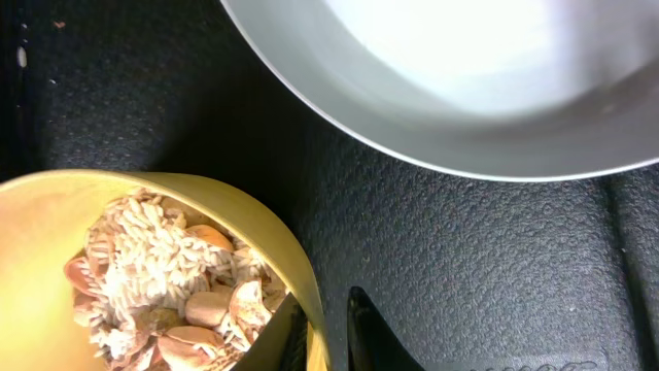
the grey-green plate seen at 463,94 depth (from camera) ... 105 millimetres
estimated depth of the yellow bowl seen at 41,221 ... 104 millimetres
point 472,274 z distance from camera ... 123 millimetres
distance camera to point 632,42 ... 97 millimetres
